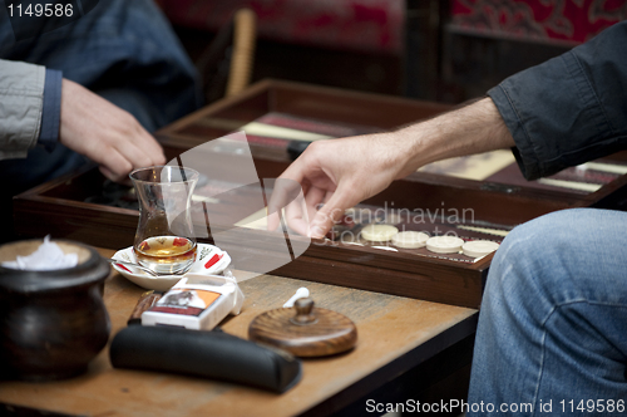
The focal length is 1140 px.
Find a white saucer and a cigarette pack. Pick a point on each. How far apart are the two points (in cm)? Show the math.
White saucer: at (166, 281), depth ≈ 100.8 cm
Cigarette pack: at (196, 303), depth ≈ 92.8 cm
Offset in the image plane ≈ 3.7 cm
Depth offset = 100.8 - 92.8 = 8.0 cm
Total distance = √(offset in the image plane² + depth offset²) = √(3.7² + 8.0²) = 8.8 cm
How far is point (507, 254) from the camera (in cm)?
94.1
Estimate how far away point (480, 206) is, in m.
1.222
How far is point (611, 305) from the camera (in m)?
0.905
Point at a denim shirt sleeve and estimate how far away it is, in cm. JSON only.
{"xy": [50, 109], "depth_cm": 121.0}
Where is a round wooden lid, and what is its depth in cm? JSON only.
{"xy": [305, 329], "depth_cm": 91.0}
